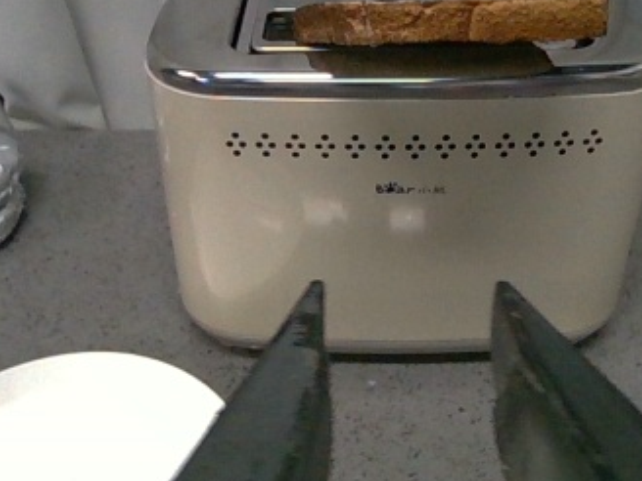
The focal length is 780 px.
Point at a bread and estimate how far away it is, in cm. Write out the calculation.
Pixel: (529, 18)
Opposite edges: (294, 27), (607, 15)
Apparent size = √((607 − 294)² + (27 − 15)²) = 313 px
True size ≈ 11.9 cm
Distance from the camera = focal length × true size ÷ apparent size = 780 × 11.9 ÷ 313 = 29.7 cm
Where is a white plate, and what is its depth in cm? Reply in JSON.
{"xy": [34, 468], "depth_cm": 37.4}
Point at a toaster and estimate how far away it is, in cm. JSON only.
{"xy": [408, 176], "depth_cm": 35.6}
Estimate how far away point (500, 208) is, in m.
0.367
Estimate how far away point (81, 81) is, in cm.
63.5
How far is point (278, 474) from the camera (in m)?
0.067
